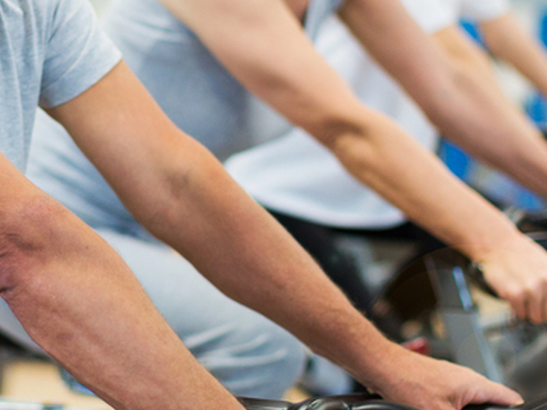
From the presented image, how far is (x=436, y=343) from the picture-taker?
2.82m

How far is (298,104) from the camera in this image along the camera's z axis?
1898 mm

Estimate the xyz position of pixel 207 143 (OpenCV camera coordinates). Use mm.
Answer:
(-102, -95, 2108)

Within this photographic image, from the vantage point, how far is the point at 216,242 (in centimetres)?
151

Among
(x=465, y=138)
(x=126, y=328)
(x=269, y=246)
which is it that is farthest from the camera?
(x=465, y=138)

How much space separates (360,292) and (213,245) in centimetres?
100

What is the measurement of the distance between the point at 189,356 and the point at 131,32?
96cm

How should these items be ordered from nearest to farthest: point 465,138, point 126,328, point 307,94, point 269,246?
point 126,328
point 269,246
point 307,94
point 465,138

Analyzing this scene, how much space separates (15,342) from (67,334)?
118cm

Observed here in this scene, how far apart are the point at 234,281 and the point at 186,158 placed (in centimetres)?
15

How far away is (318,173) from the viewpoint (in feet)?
8.38

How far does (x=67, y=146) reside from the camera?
2.06 meters

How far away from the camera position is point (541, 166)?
2328 millimetres

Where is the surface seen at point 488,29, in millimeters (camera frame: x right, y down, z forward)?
(500, -412, 3236)

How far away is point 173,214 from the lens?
4.97 feet

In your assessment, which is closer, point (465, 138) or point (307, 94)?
point (307, 94)

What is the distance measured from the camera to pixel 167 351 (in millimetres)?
1159

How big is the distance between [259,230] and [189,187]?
0.09 metres

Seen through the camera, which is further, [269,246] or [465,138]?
[465,138]

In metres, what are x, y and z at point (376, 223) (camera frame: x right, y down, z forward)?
(0.19, 0.04, 2.64)

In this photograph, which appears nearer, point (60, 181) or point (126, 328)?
point (126, 328)

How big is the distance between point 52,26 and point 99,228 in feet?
1.97

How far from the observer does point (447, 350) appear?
9.25 ft
